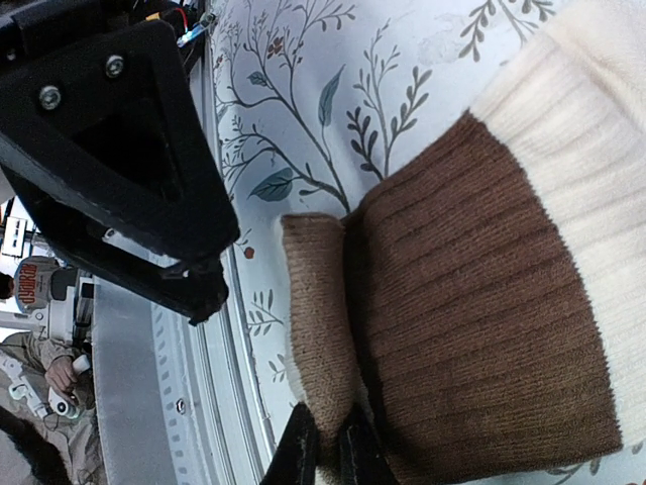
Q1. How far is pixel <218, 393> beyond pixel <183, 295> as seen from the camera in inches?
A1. 2.3 inches

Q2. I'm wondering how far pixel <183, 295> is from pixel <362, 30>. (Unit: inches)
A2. 4.9 inches

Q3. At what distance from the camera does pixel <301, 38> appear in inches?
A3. 6.3 inches

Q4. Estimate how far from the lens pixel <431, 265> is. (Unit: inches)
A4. 3.3 inches

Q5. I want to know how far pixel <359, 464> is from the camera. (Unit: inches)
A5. 2.4 inches

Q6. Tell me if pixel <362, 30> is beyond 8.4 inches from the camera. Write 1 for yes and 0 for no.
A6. 0

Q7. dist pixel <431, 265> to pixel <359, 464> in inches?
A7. 2.0 inches

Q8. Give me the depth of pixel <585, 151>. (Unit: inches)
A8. 2.4 inches

